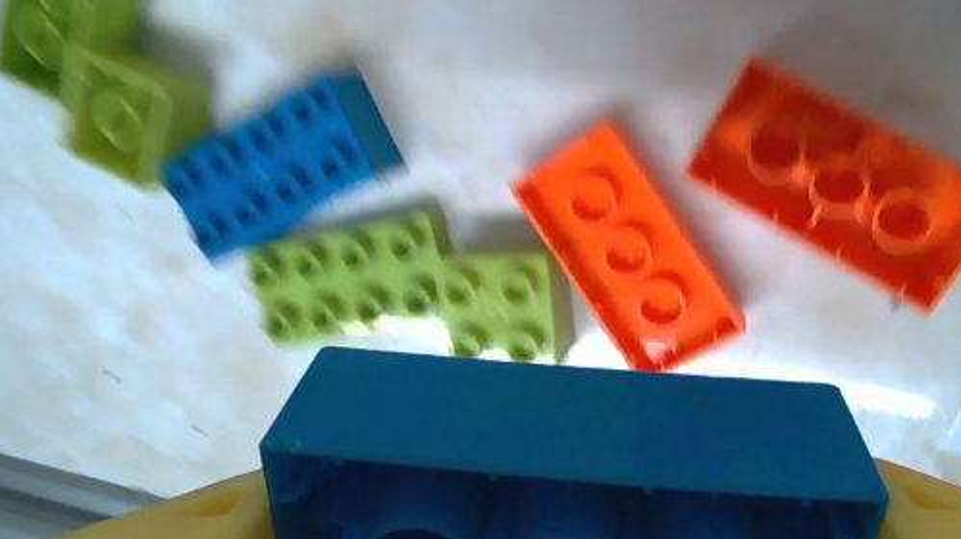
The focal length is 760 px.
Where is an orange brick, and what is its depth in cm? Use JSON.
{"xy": [590, 201], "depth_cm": 19.6}
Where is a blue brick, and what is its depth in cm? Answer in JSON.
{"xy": [501, 518], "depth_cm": 8.3}
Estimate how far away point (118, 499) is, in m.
0.28
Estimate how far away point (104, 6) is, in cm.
21.7
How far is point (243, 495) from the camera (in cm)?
8.2
